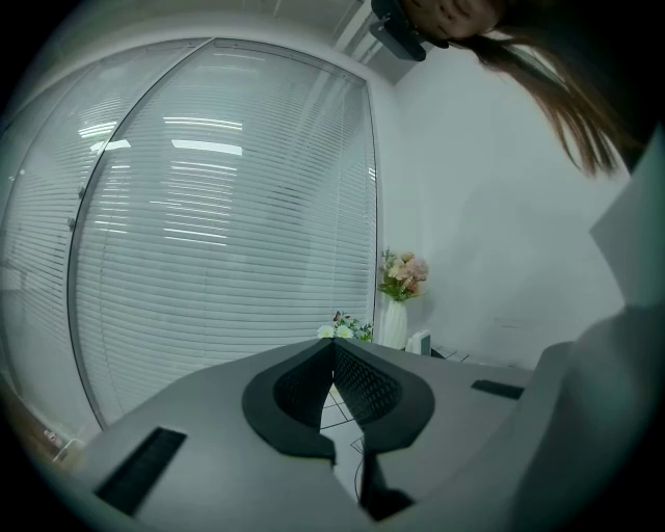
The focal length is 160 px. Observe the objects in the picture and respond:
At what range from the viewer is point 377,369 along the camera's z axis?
0.062 m

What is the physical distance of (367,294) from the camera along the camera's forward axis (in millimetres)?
578

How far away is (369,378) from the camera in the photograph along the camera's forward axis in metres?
0.066

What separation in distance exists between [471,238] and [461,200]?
175 millimetres

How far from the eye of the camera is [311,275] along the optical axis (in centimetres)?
48.7

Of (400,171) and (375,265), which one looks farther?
(400,171)

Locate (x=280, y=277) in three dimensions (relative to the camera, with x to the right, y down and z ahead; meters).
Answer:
(-0.152, 0.042, 0.443)

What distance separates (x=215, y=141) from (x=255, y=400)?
2.108ft

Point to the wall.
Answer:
(488, 207)

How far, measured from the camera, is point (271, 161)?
44.2 cm

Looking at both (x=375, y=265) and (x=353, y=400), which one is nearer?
(x=353, y=400)

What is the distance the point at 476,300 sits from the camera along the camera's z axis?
1.501 feet

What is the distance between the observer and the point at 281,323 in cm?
43.5

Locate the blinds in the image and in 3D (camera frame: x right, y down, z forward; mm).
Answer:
(218, 207), at (-319, -159, 371)

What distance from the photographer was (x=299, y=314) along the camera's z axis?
0.462m

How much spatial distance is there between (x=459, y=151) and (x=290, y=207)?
31.52 inches

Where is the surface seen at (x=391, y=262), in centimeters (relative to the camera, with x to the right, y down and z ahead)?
(18.8, -0.4, 48.1)

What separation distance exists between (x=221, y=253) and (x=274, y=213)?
18.9 cm

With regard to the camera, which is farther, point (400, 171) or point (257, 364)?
point (400, 171)
